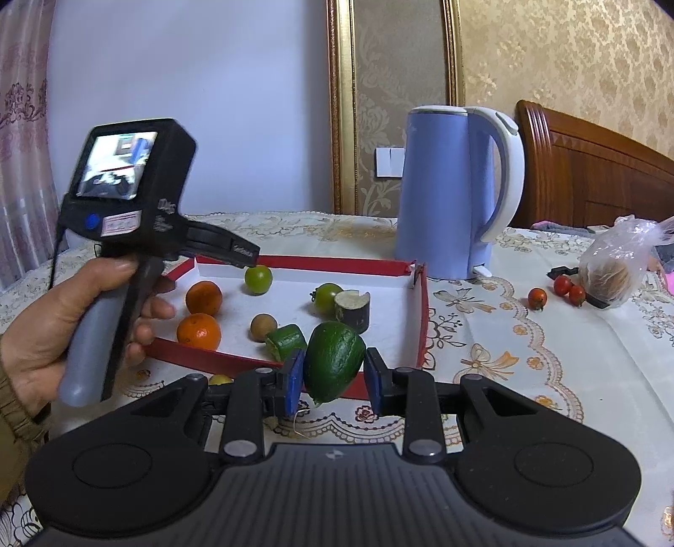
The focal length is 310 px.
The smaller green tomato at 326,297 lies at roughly 32.3 cm from the camera.
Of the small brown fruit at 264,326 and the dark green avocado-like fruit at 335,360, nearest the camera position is the dark green avocado-like fruit.
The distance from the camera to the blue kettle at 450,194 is 36.6 cm.
